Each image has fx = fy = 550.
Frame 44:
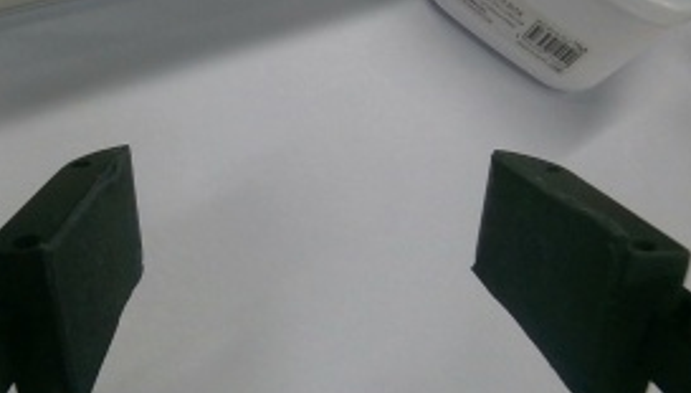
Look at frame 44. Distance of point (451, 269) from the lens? Its depth is about 214 millimeters.
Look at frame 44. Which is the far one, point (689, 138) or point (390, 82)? Point (689, 138) lies farther out.
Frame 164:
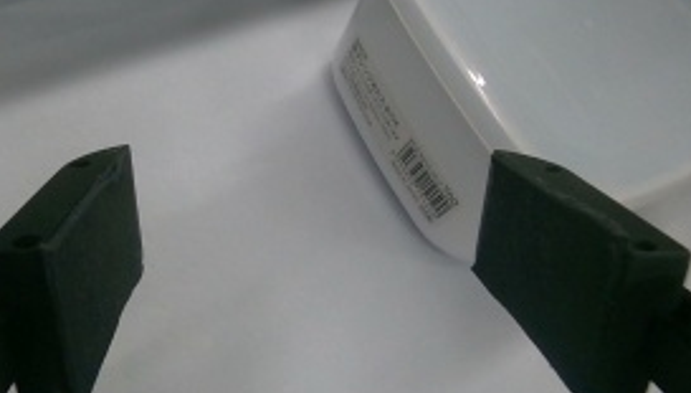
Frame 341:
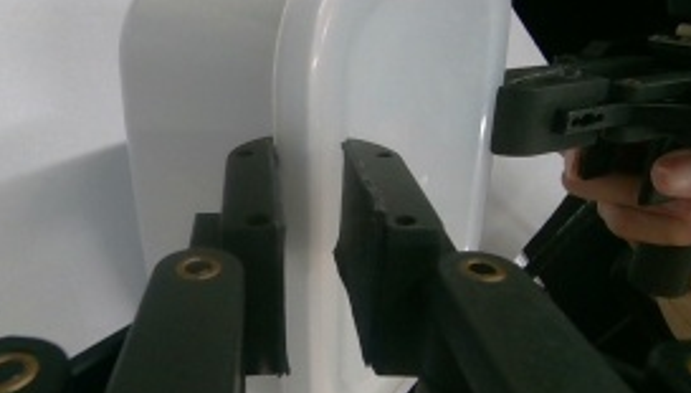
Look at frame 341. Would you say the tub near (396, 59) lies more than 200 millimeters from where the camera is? No.
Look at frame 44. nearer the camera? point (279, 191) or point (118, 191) Point (118, 191), I think.
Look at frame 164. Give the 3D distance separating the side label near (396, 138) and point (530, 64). 47 millimeters or so.
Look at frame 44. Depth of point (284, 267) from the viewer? I'd estimate 187 millimeters.
